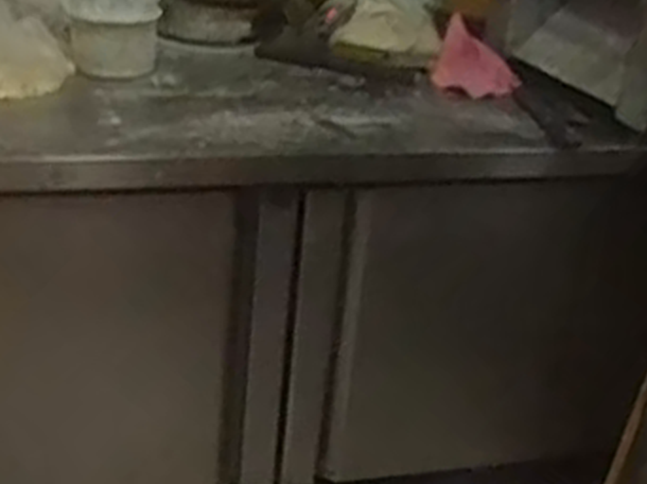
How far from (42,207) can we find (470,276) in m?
0.76

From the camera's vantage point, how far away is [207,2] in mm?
1960

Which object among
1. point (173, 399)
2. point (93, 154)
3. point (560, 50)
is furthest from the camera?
point (560, 50)

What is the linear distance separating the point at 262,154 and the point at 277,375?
42.3cm

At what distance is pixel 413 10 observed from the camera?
2151 millimetres

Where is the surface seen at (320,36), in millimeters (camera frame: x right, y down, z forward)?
(-6, -394, 2076)

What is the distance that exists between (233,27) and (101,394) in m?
0.73

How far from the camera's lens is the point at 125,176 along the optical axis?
4.862 feet

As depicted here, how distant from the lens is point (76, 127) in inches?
62.19

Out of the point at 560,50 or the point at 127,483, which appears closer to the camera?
the point at 127,483

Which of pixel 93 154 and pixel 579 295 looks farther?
pixel 579 295

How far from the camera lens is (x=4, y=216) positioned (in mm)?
1492

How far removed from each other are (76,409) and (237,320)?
0.29m

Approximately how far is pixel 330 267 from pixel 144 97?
397 millimetres

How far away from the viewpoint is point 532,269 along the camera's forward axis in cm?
182.2

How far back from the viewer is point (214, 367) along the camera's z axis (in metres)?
1.69

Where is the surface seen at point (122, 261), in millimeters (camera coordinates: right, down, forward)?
(-298, 30, 1573)

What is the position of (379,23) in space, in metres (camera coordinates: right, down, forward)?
(0.107, -0.422, 2.089)

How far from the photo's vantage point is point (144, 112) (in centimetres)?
166.2

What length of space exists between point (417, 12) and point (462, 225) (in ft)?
1.85

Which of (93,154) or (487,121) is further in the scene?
(487,121)

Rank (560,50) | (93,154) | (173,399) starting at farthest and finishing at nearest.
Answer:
1. (560,50)
2. (173,399)
3. (93,154)

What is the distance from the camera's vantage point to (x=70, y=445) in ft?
5.56
